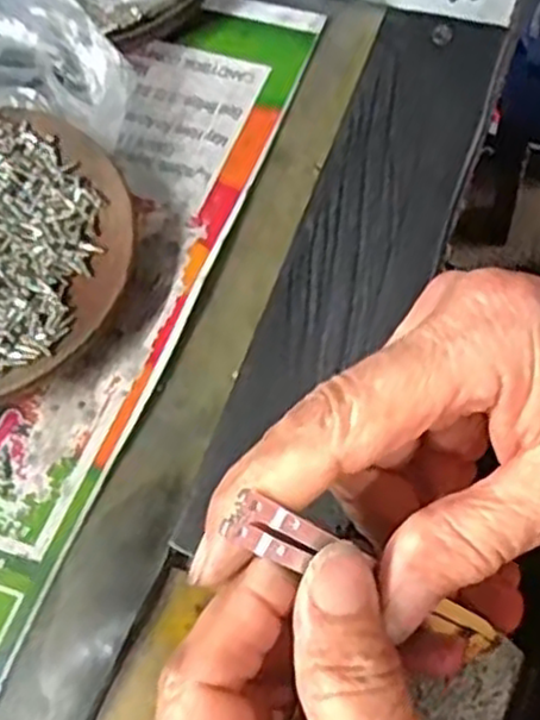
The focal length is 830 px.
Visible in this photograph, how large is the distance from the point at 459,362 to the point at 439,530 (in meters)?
0.038

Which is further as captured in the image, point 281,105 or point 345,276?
point 281,105

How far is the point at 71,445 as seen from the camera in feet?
0.900

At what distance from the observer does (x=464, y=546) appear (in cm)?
17.6

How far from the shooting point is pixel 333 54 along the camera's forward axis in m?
0.344

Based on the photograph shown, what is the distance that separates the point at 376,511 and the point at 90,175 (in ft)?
0.580

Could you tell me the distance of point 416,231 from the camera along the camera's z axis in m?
0.295

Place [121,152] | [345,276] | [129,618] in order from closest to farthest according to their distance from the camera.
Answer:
[129,618] → [345,276] → [121,152]

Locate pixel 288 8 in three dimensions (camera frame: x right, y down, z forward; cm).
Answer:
(0.9, -13.7, 35.7)

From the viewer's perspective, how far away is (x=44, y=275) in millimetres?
296

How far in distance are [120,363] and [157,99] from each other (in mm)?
115

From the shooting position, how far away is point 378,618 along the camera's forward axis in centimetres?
17.2

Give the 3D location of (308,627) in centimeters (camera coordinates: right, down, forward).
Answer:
(0.8, 5.6, 16.7)

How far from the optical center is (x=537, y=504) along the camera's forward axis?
0.173 meters

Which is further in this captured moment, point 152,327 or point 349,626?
point 152,327

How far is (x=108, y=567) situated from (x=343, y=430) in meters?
0.116

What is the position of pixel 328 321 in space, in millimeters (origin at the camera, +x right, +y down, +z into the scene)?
(20, -12, 278)

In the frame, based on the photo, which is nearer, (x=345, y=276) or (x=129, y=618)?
(x=129, y=618)

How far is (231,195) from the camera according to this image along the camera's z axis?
315 mm

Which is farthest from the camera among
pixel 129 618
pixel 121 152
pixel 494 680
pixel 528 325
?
pixel 494 680

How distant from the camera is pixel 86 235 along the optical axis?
11.90 inches

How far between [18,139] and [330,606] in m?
0.221
